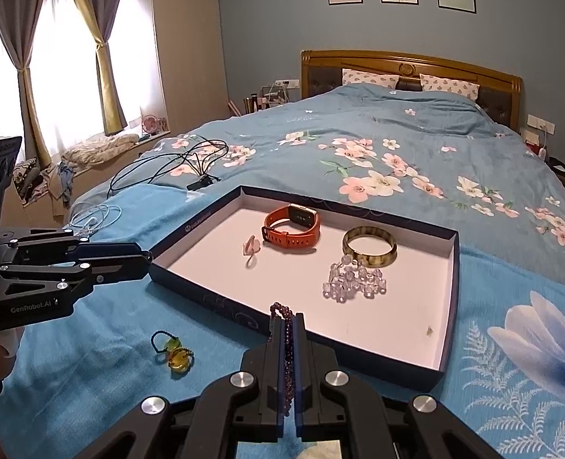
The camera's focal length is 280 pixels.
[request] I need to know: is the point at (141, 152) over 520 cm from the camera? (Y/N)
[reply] N
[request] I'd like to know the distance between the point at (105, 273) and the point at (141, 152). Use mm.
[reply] That's roughly 2380 mm.
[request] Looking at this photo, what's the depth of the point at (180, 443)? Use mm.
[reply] Looks like 57 mm.
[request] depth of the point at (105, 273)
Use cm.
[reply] It's 15.9 cm away.
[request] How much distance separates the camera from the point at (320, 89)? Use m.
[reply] It's roughly 2.166 m from the lens.
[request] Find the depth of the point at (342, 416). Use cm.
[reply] It's roughly 6.2 cm from the lens.
